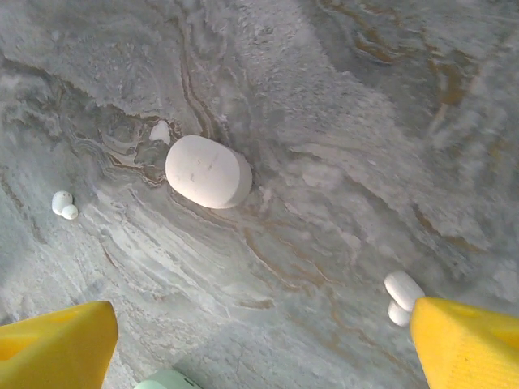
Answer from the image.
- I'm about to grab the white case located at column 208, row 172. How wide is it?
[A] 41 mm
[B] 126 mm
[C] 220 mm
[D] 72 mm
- A
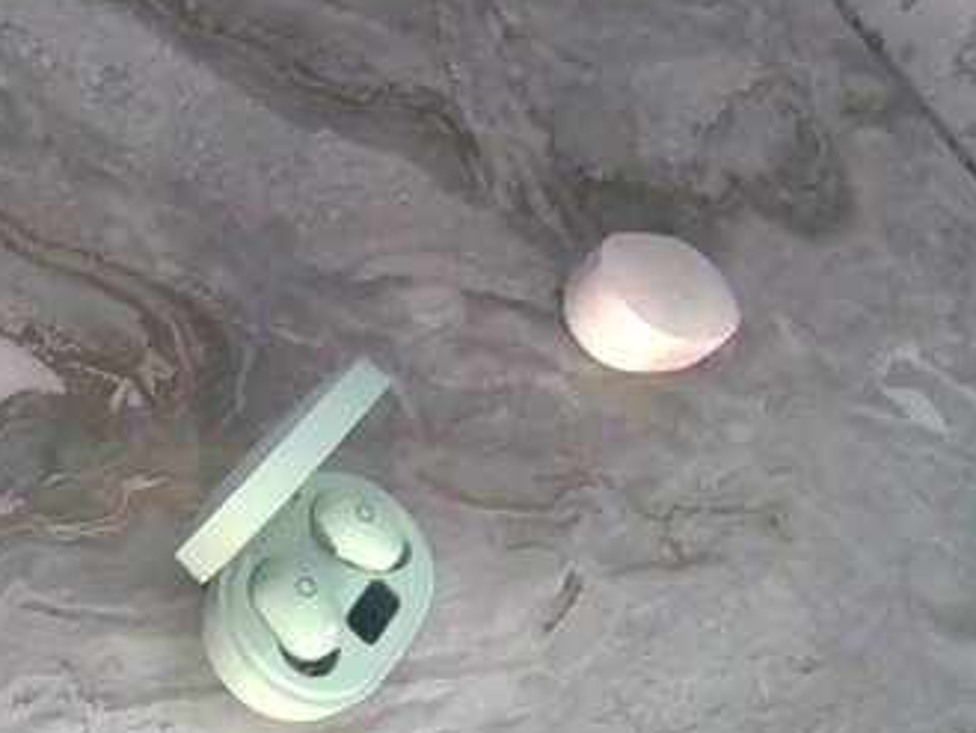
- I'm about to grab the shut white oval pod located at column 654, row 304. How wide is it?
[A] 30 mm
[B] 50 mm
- B
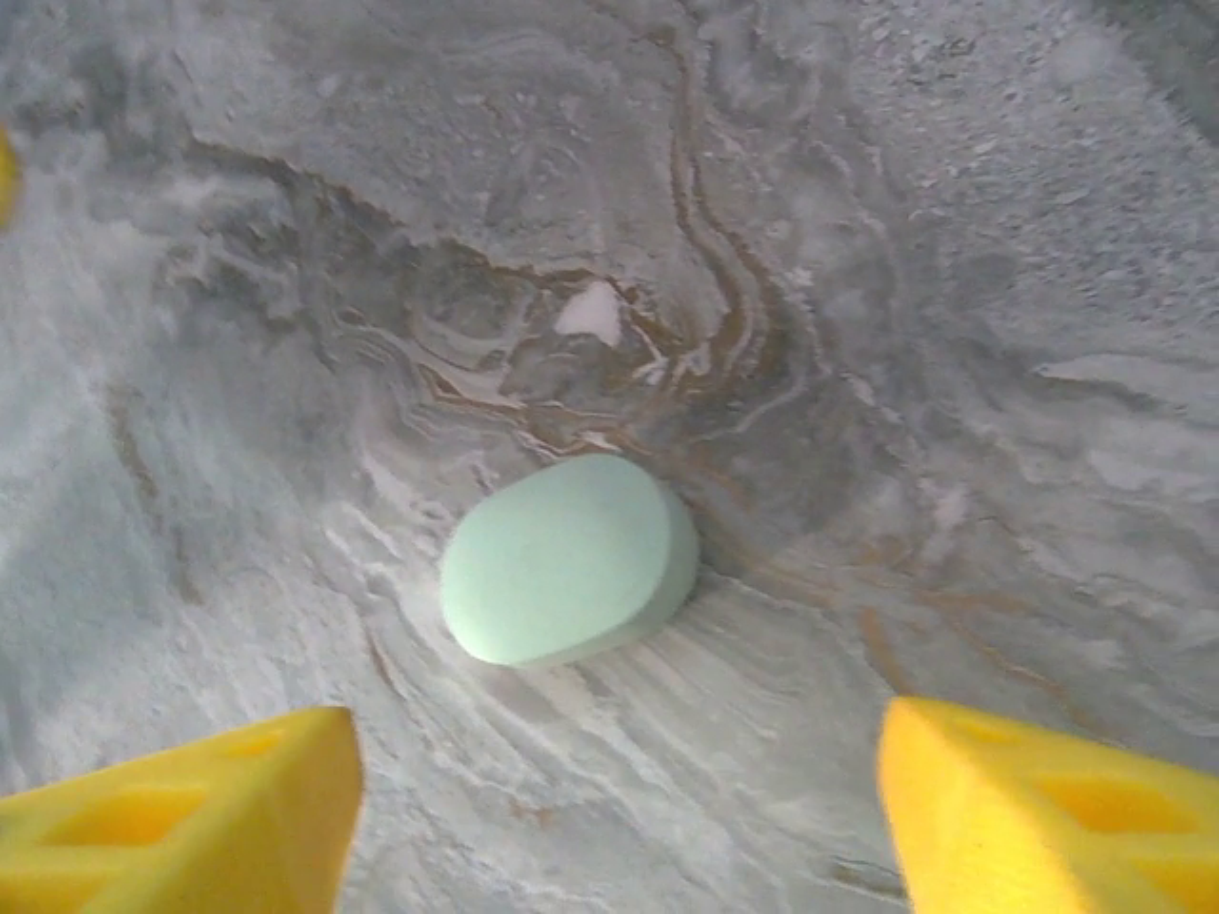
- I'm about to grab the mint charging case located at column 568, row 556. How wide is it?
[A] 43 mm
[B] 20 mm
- A
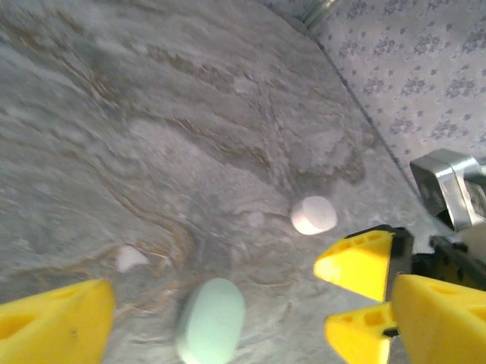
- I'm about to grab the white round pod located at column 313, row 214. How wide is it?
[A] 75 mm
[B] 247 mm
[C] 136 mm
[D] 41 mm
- D
